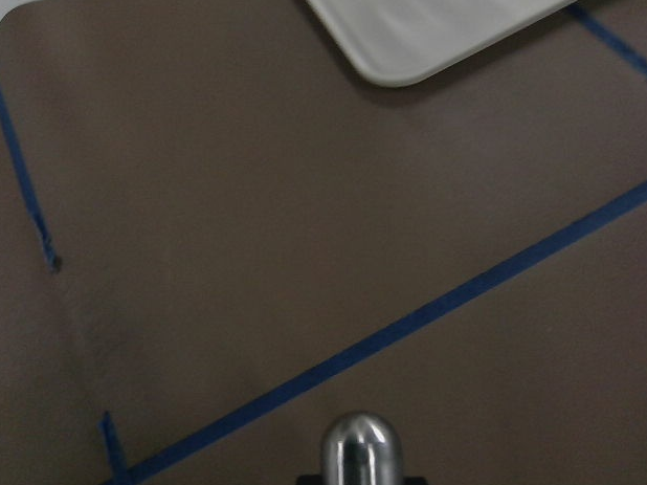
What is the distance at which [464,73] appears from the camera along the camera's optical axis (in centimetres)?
34.6

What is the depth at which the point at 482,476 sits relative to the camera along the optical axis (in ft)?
0.827

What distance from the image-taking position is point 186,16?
0.422 metres

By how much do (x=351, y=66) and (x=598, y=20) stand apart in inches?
7.02

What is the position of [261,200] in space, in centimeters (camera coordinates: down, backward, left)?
(-2.9, -33.7, 4.3)

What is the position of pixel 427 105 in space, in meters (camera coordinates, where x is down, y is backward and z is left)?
(-0.096, -0.342, -0.073)

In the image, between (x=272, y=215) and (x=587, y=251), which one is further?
(x=272, y=215)

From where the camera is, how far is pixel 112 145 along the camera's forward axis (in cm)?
38.0

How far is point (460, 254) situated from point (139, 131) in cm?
25.9

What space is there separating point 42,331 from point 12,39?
29.5cm

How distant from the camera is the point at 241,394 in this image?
0.289 meters

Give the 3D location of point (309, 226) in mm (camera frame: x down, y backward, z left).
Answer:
(-10, -323, 9)

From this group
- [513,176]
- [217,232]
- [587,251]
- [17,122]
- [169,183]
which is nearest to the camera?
[587,251]

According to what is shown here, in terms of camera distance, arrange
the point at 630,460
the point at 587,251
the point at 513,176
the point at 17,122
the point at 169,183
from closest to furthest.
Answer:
the point at 630,460 < the point at 587,251 < the point at 513,176 < the point at 169,183 < the point at 17,122

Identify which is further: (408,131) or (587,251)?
(408,131)

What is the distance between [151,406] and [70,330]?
8.1cm

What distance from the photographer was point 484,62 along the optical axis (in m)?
0.347

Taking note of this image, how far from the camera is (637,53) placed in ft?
1.081

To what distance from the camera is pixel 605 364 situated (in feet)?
0.858

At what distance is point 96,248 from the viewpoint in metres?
0.345

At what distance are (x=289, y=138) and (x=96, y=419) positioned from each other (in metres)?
0.223

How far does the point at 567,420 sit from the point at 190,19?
0.410 m

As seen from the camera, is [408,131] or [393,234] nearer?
[393,234]
